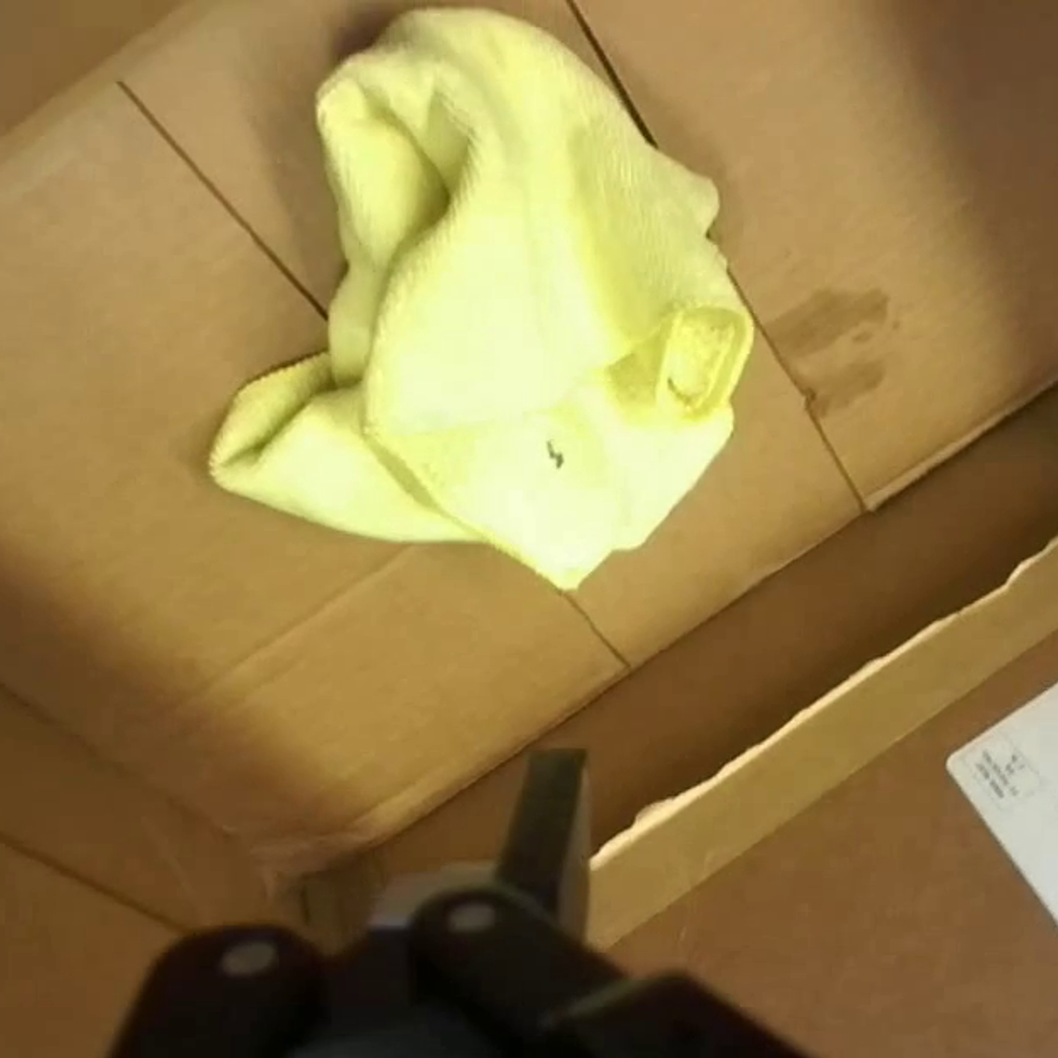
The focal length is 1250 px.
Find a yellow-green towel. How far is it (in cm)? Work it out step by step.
Position in the image: (528, 315)
Opposite edges: (341, 249), (745, 368)
Size in the image = √((745 − 341)² + (368 − 249)²) = 421 px
Actual size ≈ 13.2 cm
Distance from the camera = focal length × actual size ÷ size in the image = 1250 × 13.2 ÷ 421 = 39.2 cm
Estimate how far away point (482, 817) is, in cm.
52.8
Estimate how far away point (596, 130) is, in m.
0.361
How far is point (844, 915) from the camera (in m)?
0.405
